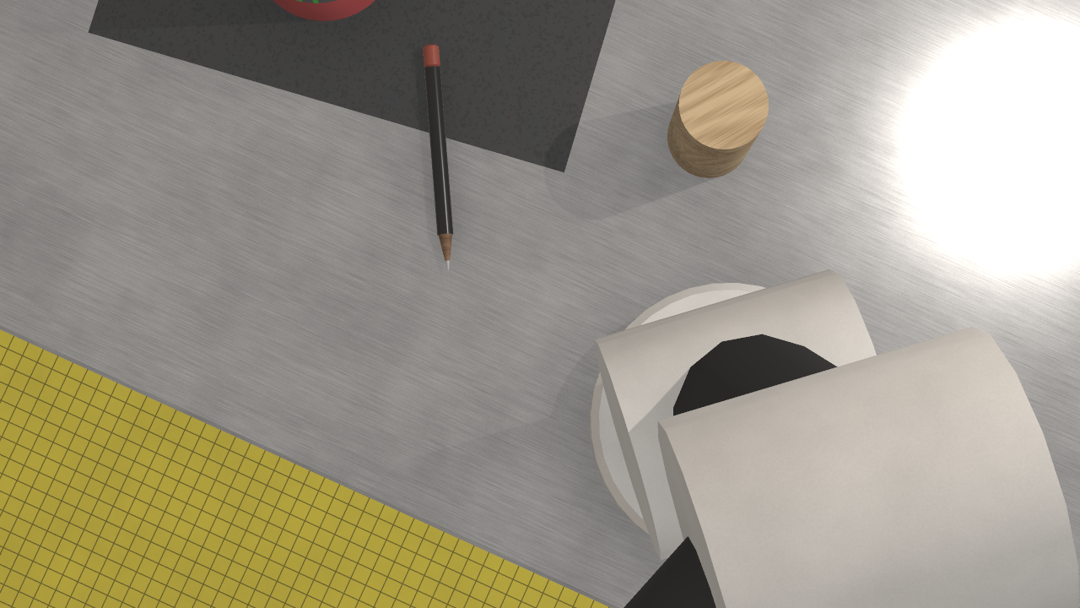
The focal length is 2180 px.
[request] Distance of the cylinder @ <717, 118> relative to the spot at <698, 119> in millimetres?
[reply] 9 mm
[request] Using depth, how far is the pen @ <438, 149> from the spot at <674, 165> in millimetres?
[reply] 123 mm
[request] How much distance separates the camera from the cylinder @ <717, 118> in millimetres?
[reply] 1043 mm
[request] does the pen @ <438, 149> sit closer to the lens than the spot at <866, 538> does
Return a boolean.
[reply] False
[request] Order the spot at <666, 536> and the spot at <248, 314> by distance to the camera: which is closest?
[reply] The spot at <666, 536>
